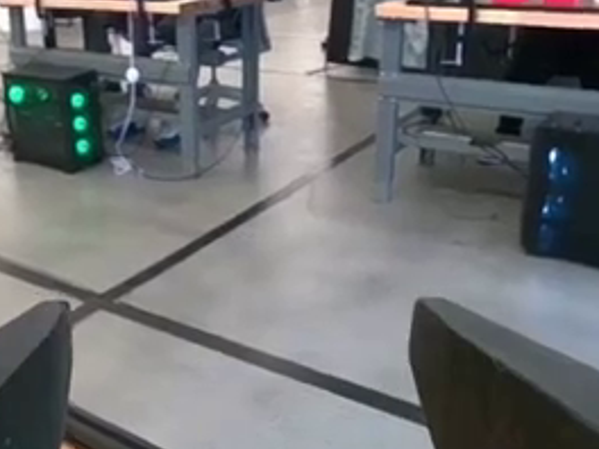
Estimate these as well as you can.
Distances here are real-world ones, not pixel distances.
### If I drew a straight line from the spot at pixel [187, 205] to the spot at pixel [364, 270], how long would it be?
~0.92m

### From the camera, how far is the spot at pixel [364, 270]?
~2.71m

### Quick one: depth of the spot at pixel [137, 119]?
~3.80m

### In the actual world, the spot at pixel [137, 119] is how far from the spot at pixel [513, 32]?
~1.86m

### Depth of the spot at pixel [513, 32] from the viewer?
~3.08m

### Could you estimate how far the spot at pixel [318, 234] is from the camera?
~2.98m

